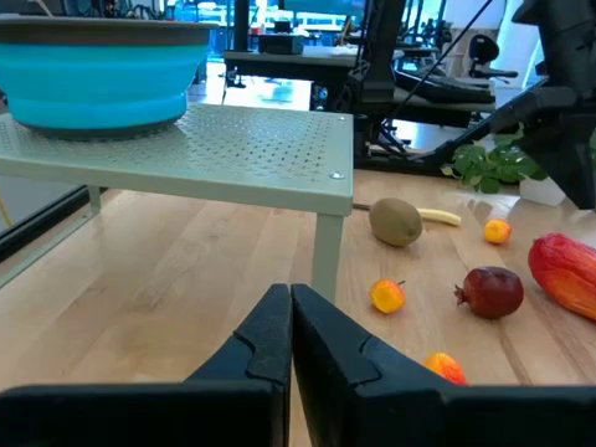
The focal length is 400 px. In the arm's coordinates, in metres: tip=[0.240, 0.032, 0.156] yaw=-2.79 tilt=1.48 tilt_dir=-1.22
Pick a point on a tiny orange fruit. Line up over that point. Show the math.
Tiny orange fruit: at (389, 298)
Where the gripper would land: below the image
Offset right in the image ≈ 0.116 m
Offset up in the image ≈ 0.203 m
Image right, in the arm's axes = (cos(yaw), sin(yaw)) = (cos(-2.79), sin(-2.79)) = (-0.939, -0.344)
Image up, in the arm's axes = (-sin(yaw), cos(yaw)) = (0.344, -0.939)
Move = offset right · image right + offset up · image up = 0.116 · (-0.939, -0.344) + 0.203 · (0.344, -0.939) = (-0.039, -0.231) m
Target = tip + move = (0.240, 0.032) + (-0.039, -0.231) = (0.201, -0.199) m
Distance to move = √((-0.039)² + (-0.231)²) = 0.234 m
Lined up already (within 0.02 m)? 0.234 ≥ 0.02, so no
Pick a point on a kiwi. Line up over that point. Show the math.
Kiwi: at (394, 216)
Where the gripper would land: below the image
Offset right in the image ≈ 0.158 m
Offset up in the image ≈ 0.335 m
Image right, in the arm's axes = (cos(yaw), sin(yaw)) = (cos(-2.79), sin(-2.79)) = (-0.939, -0.344)
Image up, in the arm's axes = (-sin(yaw), cos(yaw)) = (0.344, -0.939)
Move = offset right · image right + offset up · image up = 0.158 · (-0.939, -0.344) + 0.335 · (0.344, -0.939) = (-0.033, -0.369) m
Target = tip + move = (0.240, 0.032) + (-0.033, -0.369) = (0.207, -0.337) m
Distance to move = √((-0.033)² + (-0.369)²) = 0.370 m
Lined up already (within 0.02 m)? 0.370 ≥ 0.02, so no
